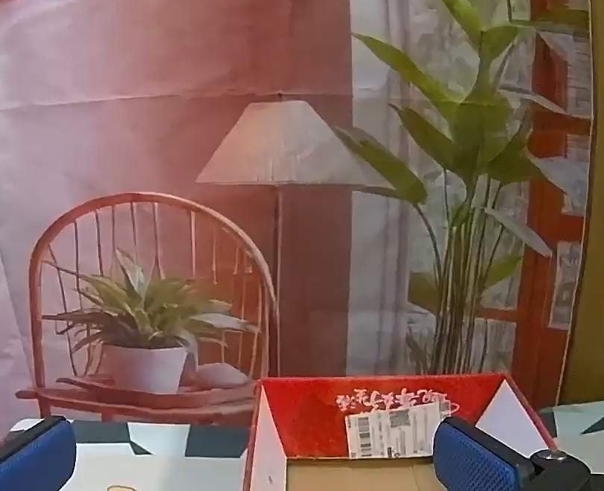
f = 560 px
Operator: Farther one, the surface at (x=245, y=27) or the red cardboard box @ (x=315, y=421)? Reply in plain English.
Robot: Of the surface at (x=245, y=27) and the red cardboard box @ (x=315, y=421), the one sitting further away is the surface at (x=245, y=27).
Operator: Camera-to-surface at (x=354, y=431) range? Reply in plain English.
Robot: Seen from the camera, the surface at (x=354, y=431) lies at a depth of 64.3 centimetres.
Operator: Find the depth of the surface at (x=104, y=103). Reply in plain English.
Robot: The camera sees the surface at (x=104, y=103) at a depth of 75.8 centimetres.
Operator: How much distance lies between the surface at (x=575, y=303) and the red cardboard box @ (x=315, y=421), point to point? Reply in plain English.
Robot: The surface at (x=575, y=303) and the red cardboard box @ (x=315, y=421) sit about 50.6 centimetres from each other.
Operator: Is the camera closer to the surface at (x=243, y=445) than to the surface at (x=575, y=303)?
Robot: yes
Operator: depth from camera for the surface at (x=156, y=122)
Reply in plain English.
Robot: As far as I can tell, the surface at (x=156, y=122) is 76.9 centimetres from the camera.
Operator: the depth at the surface at (x=518, y=45)? Reply in plain English.
Robot: The distance from the camera to the surface at (x=518, y=45) is 74.8 centimetres.
